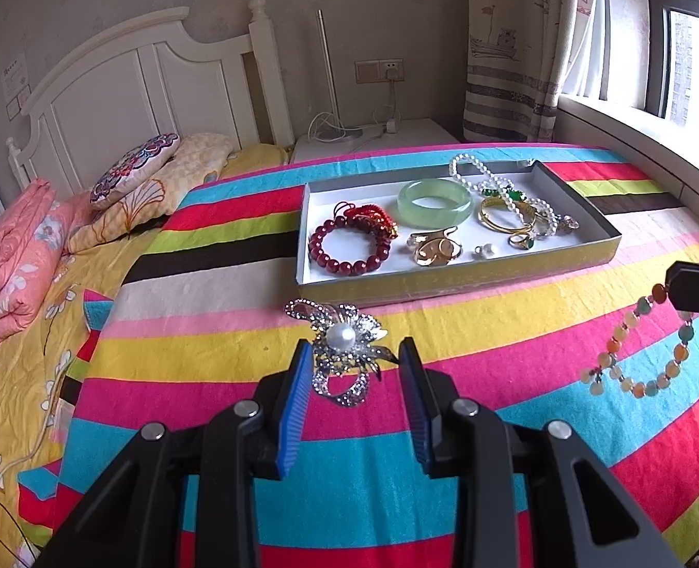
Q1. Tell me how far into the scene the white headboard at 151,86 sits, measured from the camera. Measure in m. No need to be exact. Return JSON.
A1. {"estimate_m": 0.84}

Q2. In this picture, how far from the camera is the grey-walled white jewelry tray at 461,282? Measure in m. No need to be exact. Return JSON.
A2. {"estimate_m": 0.22}

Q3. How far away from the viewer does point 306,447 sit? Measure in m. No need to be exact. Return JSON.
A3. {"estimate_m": 0.17}

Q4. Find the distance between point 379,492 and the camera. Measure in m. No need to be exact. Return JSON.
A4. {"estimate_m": 0.14}

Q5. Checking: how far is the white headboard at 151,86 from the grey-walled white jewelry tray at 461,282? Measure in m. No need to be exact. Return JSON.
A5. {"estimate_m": 1.26}

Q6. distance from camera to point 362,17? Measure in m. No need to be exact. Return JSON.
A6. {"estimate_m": 0.80}

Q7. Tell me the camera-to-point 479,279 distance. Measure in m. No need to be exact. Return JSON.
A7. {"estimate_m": 0.22}

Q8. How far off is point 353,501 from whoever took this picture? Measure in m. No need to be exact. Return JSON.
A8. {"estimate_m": 0.14}

